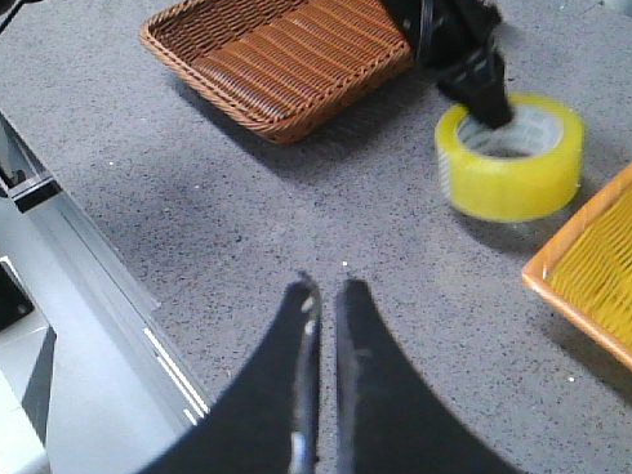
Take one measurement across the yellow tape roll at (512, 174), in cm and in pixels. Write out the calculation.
Real size ≈ 10.8 cm
Edge pixels: (439, 157), (581, 157)
Size in pixels = 581 - 439 = 142 px
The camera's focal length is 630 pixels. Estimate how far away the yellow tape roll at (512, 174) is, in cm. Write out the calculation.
Distance from the camera = focal length · real size / size in pixels = 630 · 10.8 / 142 = 47.9 cm
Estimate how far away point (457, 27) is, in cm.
46.1
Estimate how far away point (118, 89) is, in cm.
71.5
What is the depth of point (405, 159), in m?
0.61
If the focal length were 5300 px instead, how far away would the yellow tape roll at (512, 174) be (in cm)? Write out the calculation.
Distance from the camera = focal length · real size / size in pixels = 5300 · 10.8 / 142 = 403.1 cm
